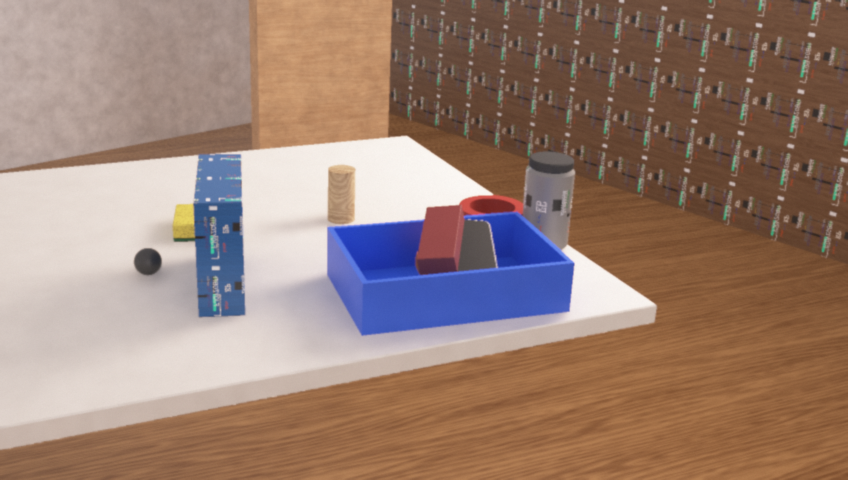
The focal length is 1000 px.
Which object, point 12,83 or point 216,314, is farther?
point 12,83

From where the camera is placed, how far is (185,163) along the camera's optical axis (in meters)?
1.928

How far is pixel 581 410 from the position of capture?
116.03 inches

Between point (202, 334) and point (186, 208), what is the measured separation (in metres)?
0.387

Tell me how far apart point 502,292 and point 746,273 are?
2.826 m

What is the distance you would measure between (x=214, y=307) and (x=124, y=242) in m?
0.305

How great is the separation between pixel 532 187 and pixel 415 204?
0.282 metres

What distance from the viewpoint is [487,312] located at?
4.456 ft

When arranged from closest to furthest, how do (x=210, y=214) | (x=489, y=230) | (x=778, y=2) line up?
(x=210, y=214), (x=489, y=230), (x=778, y=2)

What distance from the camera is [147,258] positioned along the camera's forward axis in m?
1.432

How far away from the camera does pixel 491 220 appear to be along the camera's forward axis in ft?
5.019

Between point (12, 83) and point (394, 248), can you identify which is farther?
point (12, 83)

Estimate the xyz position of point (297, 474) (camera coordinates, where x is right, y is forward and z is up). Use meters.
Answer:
(-0.328, 2.600, -0.607)

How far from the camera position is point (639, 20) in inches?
177.20

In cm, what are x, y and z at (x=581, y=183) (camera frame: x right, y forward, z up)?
(76.2, 485.8, 27.3)

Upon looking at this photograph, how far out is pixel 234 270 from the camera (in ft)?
4.334

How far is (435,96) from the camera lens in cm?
557.4
